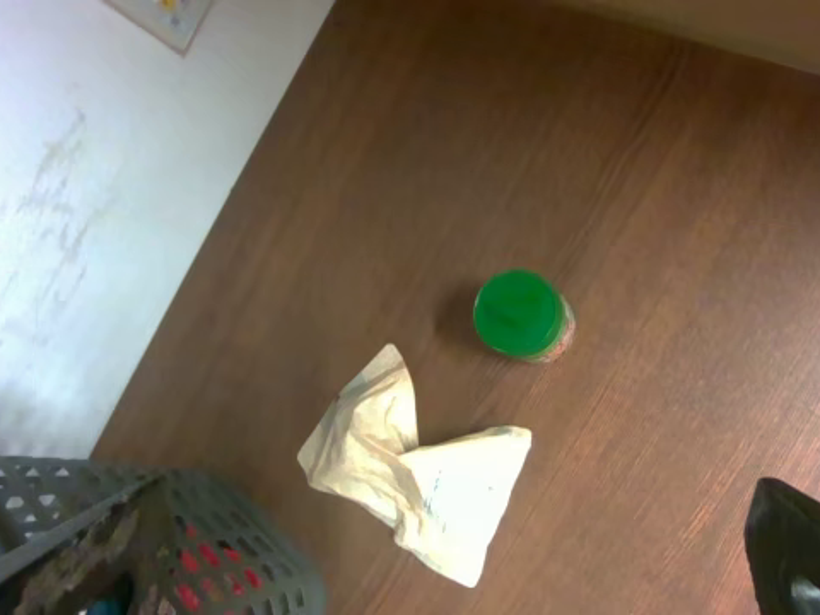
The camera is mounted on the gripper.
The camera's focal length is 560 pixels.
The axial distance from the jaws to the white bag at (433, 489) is 27.9 cm.
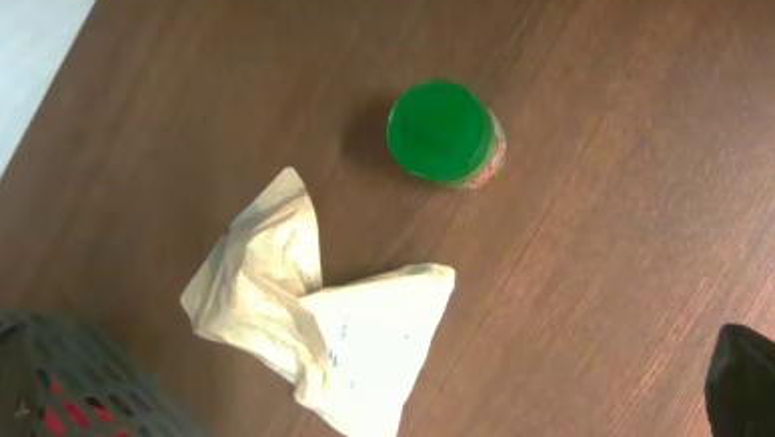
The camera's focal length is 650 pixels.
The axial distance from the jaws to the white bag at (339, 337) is 27.9 cm.
